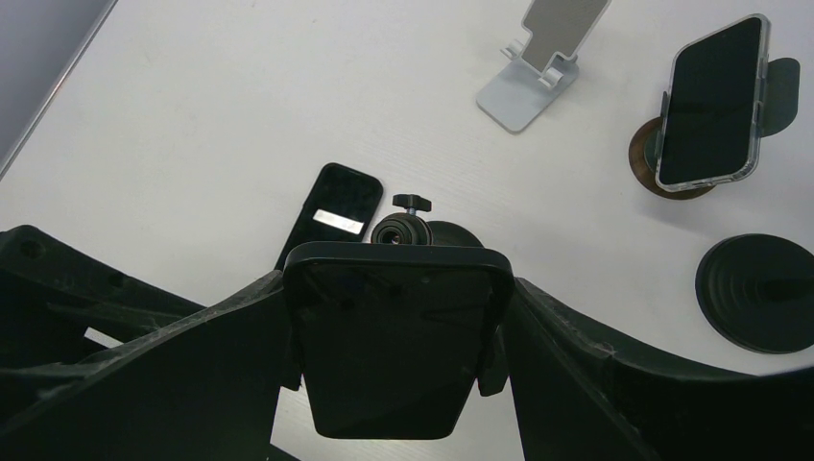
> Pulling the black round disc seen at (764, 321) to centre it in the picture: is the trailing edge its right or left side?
Right.
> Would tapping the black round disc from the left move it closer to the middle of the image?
No.
